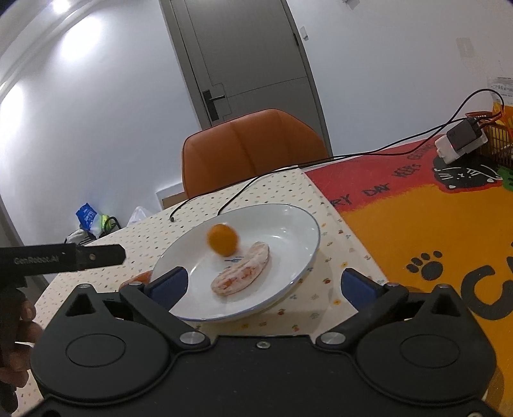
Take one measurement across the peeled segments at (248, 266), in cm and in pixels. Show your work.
Physical size ~ 8.1 cm
Edges: (216, 294), (269, 248)
Size in pixels = sqrt((269 - 216)**2 + (294 - 248)**2) = 70 px
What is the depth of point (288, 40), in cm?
143.5
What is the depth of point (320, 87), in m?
1.53
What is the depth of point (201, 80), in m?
1.50
